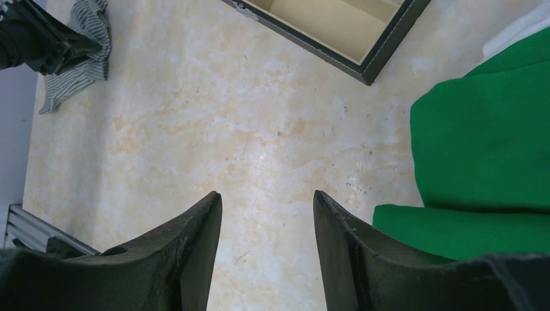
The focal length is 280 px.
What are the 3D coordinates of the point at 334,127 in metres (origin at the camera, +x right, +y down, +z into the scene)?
(0.068, -0.033, 0.318)

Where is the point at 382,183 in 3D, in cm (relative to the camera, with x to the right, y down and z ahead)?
(11.2, 2.8, 29.3)

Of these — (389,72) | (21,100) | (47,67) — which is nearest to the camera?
(389,72)

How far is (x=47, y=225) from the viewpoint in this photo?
60.1 cm

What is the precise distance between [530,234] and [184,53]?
1.453ft

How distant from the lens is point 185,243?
3.35 inches

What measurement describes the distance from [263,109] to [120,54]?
0.324 metres

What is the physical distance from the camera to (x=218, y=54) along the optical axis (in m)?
0.399

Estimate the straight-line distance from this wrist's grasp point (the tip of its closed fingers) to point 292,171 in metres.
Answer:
0.193

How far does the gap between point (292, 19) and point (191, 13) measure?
17.9 cm

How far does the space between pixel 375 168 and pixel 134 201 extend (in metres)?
0.392

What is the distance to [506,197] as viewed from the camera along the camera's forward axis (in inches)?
5.78

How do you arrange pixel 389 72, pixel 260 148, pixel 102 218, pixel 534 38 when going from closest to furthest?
pixel 534 38
pixel 389 72
pixel 260 148
pixel 102 218

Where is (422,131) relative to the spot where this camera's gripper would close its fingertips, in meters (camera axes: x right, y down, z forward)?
(0.103, -0.038, 0.038)

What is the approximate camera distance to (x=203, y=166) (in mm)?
405

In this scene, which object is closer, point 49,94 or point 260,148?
point 260,148

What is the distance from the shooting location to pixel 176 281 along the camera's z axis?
78 mm

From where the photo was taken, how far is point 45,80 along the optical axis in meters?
0.629

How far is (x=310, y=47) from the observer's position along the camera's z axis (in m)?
0.299

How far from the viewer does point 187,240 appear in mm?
86

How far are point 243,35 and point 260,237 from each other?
270 mm

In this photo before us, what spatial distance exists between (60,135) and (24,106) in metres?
0.172

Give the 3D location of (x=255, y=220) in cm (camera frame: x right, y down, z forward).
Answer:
(-2.6, 8.2, 36.2)

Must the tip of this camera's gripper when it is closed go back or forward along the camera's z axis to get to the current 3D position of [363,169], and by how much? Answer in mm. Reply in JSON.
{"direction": "forward", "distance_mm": 153}

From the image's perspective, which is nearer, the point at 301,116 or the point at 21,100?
the point at 301,116

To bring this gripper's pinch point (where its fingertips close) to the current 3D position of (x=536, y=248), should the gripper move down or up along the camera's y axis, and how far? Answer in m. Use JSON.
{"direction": "down", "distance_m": 0.024}

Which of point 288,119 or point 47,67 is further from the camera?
point 47,67
